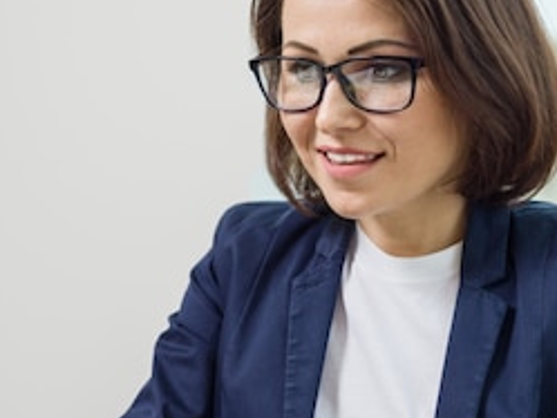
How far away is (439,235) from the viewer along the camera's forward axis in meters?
1.64

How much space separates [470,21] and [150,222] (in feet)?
4.07

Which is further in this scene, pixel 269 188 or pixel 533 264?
pixel 269 188

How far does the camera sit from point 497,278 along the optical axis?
1.55m

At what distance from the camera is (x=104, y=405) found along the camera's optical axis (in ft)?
9.02

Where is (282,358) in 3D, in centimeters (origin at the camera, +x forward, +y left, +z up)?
(160, 0, -14)

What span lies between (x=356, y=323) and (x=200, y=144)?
3.68ft

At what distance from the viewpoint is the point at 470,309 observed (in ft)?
5.01

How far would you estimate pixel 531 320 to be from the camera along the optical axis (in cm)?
151

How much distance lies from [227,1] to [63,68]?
0.29 m

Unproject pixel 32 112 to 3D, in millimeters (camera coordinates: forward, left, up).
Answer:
(2803, 402, 157)

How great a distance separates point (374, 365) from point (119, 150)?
4.00ft

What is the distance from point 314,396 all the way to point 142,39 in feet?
4.24

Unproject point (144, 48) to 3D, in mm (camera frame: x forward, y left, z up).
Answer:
(2754, 215, 257)

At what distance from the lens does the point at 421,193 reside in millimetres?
1580

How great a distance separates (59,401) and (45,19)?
2.04 feet

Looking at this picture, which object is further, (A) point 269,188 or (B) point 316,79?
(A) point 269,188

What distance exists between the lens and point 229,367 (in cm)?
163

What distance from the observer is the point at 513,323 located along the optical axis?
152cm

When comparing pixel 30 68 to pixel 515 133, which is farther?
pixel 30 68

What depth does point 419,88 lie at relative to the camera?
1.55m
